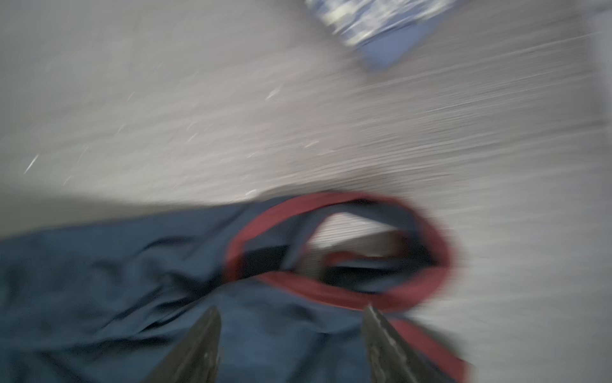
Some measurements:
In the camera's view, would moving the gripper a little to the left bring it sideways nearer to the red-trimmed strap at 453,366? Answer: no
Would a gripper entering from the left border of the photo reach the red-trimmed strap at 453,366 sooner than one entering from the right border? Answer: no
Starting at the middle of the photo, does the path to the navy cloth at 107,290 head away from or towards the right border? Answer: away from
